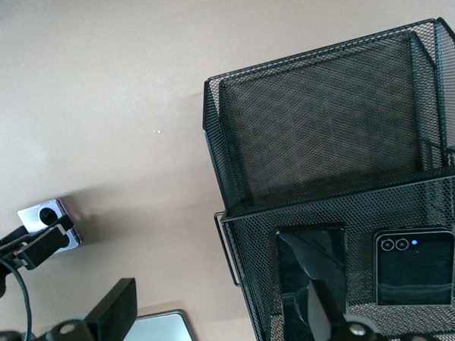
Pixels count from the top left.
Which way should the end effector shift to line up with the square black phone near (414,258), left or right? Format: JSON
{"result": "right"}
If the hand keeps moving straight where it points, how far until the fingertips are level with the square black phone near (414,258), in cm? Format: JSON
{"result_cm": 11.5}
